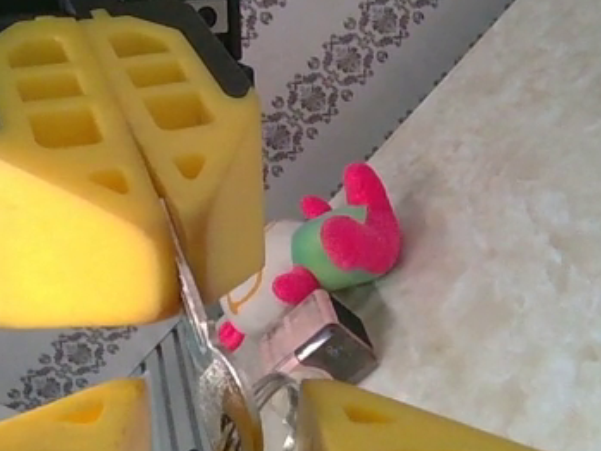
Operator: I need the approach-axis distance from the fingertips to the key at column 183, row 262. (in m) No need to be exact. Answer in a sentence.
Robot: Only counting the approach direction, the key at column 183, row 262 is forward of the fingertip plane by 0.01 m.
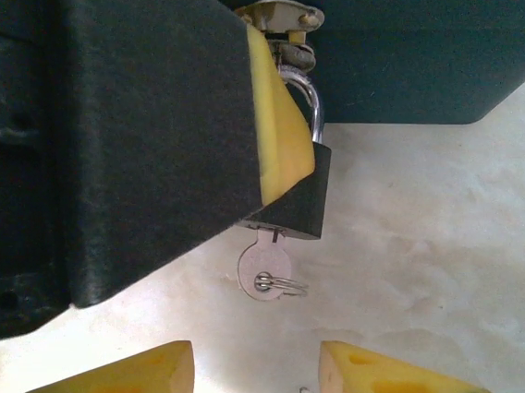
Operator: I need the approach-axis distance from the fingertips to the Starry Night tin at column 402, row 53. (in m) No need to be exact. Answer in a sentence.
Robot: Only counting the approach direction, the Starry Night tin at column 402, row 53 is forward of the fingertip plane by 0.04 m.
